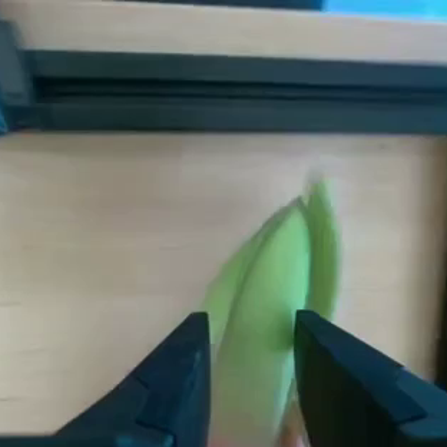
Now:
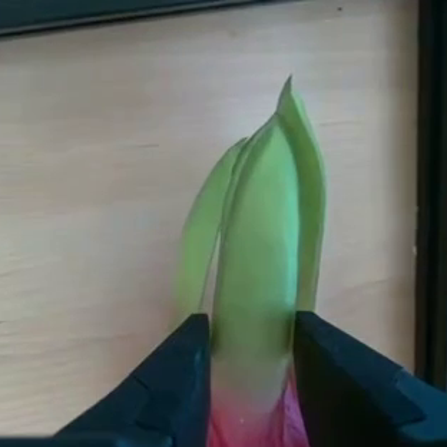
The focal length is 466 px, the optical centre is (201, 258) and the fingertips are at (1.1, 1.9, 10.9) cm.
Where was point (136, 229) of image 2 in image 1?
[159, 323]
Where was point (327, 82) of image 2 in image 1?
[362, 209]
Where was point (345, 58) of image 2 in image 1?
[382, 190]
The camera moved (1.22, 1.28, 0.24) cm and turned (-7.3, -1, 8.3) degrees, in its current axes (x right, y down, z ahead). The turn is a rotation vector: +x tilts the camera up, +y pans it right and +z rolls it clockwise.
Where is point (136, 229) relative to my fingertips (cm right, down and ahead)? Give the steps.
In image 1: (159, 323)
Lens distortion: small
With the camera's turn undone = (159, 323) rotated by (7.3, 1, -8.3) degrees = (173, 268)
Shift in y = 268 − 229 = 39 px
Pixels from centre = 268 − 258 = 10 px
Depth = (focal length × move down − pixels from centre × move ahead) / shift = (466 × 1.28 − 10 × 0.24) / 39 = (596.48 − 2.4) / 39 = 594.08 / 39 = 15.2 cm
Right of the camera = (x − centre x) × depth / focal length = (136 − 201) × 15.2 / 466 = -2.1 cm
Down from the camera = (y − centre y) × depth / focal length = (229 − 258) × 15.2 / 466 = -0.9 cm
Offset = (right, down, depth) − fingertips = (-2.1, -0.9, 15.2) − (1.1, 1.9, 10.9) = (-3.2, -2.8, 4.3) cm
If I closed now, would that point be between the fingertips? no
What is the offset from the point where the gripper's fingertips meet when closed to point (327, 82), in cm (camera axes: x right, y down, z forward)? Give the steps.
In image 1: (362, 209)
Lens distortion: small
With the camera's turn undone = (362, 209) rotated by (7.3, 1, -8.3) degrees = (362, 123)
Shift in y = 123 − 82 = 41 px
Pixels from centre = 123 − 258 = -135 px
Depth = (focal length × move down − pixels from centre × move ahead) / shift = (466 × 1.28 − (-135) × 0.24) / 41 = (596.48 − (-32.4)) / 41 = 628.88 / 41 = 15.3 cm
Right of the camera = (x − centre x) × depth / focal length = (327 − 201) × 15.3 / 466 = 4.1 cm
Down from the camera = (y − centre y) × depth / focal length = (82 − 258) × 15.3 / 466 = -5.8 cm
Offset = (right, down, depth) − fingertips = (4.1, -5.8, 15.3) − (1.1, 1.9, 10.9) = (3.0, -7.7, 4.4) cm
If I closed now, would that point be between the fingertips? no
